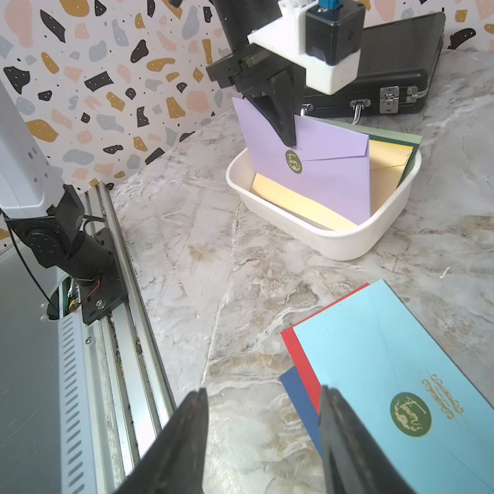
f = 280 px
**Question:** Must the end effector translate rightward to align with the lilac envelope at x=333, y=179? Return JSON.
**Answer:** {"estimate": true}

**Question:** How far does the arm still need to advance before the fingertips are even with the green round seal at x=410, y=412 (cm)? Return JSON.
**Answer:** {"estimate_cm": 8.5}

**Question:** distance from camera to the lilac envelope at x=333, y=179 (cm)? Return JSON.
**Answer:** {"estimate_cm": 31.1}

**Question:** the move, not forward, that aims the claw at the green round seal at x=410, y=412 (cm)? Return JSON. Count right and up as positive.
**Answer:** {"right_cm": 12.0, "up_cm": -13.0}

